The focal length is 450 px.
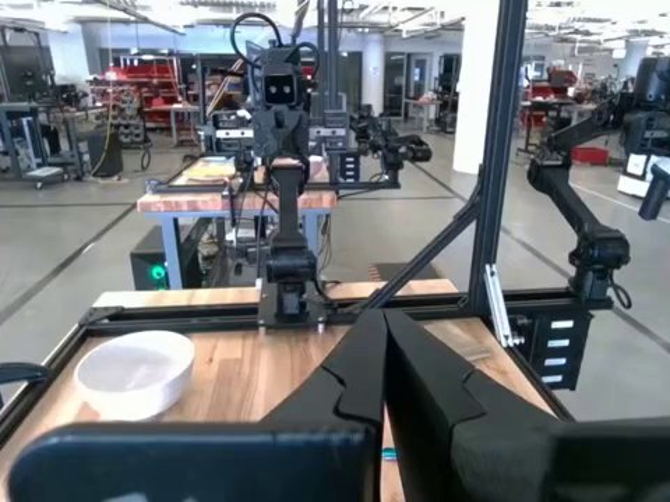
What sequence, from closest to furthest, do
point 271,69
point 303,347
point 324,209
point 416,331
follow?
point 416,331, point 271,69, point 303,347, point 324,209

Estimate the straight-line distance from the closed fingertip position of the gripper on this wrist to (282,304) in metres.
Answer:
0.735

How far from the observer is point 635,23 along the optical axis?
445.0 centimetres

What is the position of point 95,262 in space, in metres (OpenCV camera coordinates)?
(-1.662, 0.083, 3.182)

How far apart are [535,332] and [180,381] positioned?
0.666 metres

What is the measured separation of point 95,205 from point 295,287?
4.177m

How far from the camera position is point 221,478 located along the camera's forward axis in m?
0.036

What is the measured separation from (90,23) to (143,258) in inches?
155.21

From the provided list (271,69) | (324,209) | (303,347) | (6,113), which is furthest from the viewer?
(6,113)

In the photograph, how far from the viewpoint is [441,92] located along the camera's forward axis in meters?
4.992

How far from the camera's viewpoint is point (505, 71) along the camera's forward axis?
71.6 cm

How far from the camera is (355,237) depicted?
11.999 feet

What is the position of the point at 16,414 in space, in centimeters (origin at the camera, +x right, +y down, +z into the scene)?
(-42.0, 21.6, 60.2)

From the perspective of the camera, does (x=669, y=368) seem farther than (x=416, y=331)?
Yes

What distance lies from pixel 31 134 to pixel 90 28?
128.6cm

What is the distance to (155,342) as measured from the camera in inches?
27.89

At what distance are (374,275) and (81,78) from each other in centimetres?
416.9

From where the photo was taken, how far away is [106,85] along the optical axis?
482.1 cm

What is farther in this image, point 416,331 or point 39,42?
point 39,42

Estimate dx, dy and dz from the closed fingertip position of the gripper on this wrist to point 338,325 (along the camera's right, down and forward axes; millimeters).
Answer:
(-6, 120, 736)

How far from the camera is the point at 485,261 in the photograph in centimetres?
83.1

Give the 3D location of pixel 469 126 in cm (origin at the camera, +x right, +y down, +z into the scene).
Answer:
(145.1, -134.3, 482.3)

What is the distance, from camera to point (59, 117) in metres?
4.813

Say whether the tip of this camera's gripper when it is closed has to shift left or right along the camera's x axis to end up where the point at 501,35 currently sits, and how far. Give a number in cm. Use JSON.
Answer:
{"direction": "right", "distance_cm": 25.0}

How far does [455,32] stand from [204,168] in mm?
3788

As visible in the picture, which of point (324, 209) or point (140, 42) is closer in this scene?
point (324, 209)

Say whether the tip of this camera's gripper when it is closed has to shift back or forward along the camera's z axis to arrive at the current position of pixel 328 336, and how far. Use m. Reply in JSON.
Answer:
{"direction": "forward", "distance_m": 0.700}
